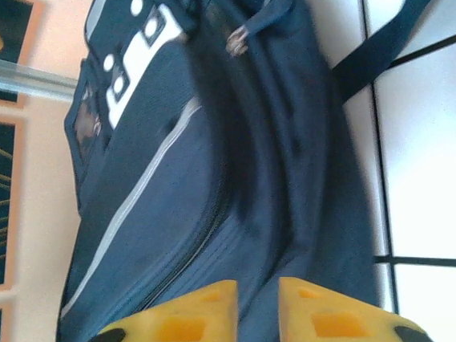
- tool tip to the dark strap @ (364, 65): 14 cm
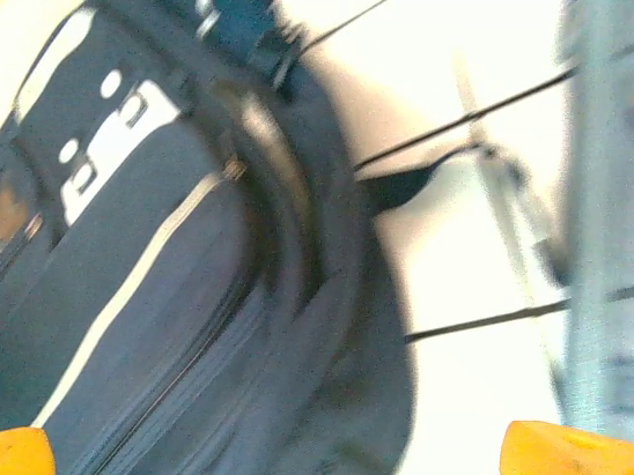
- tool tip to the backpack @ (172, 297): 12 cm
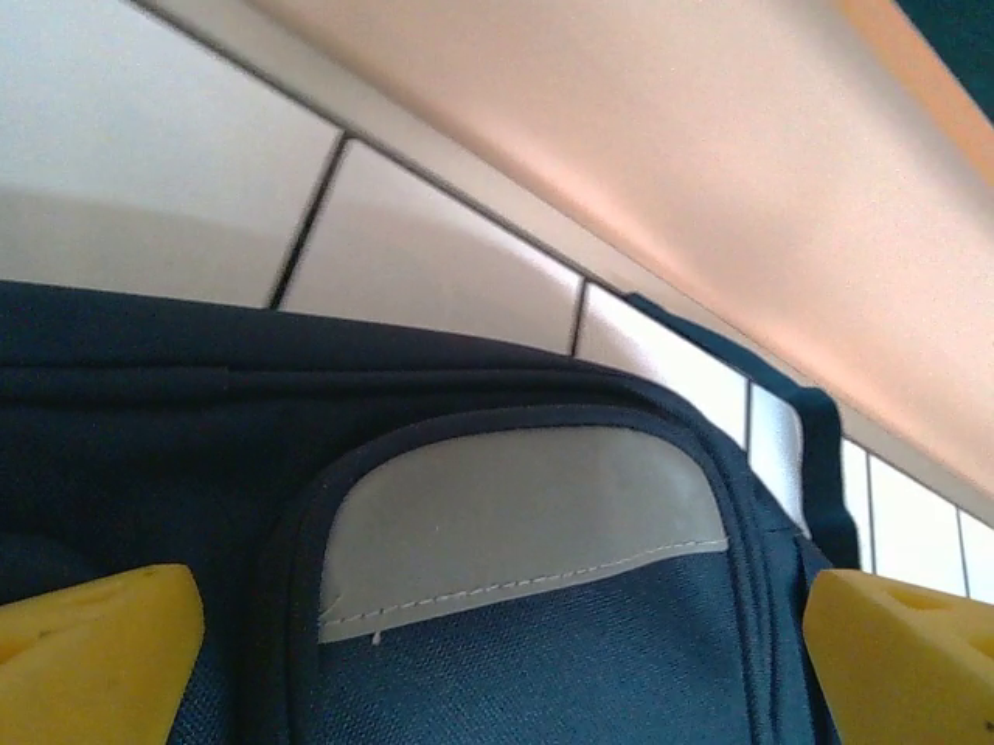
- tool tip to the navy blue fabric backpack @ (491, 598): 4 cm
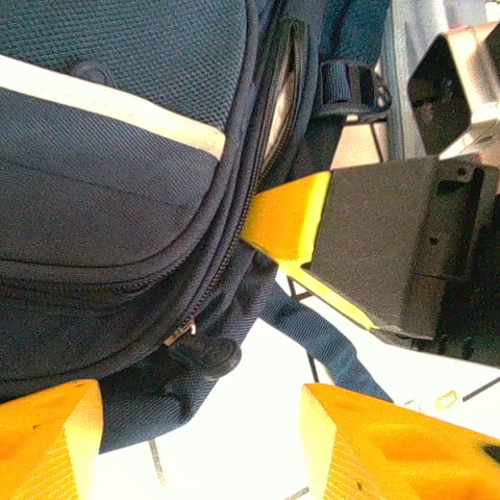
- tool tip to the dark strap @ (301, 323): 15 cm
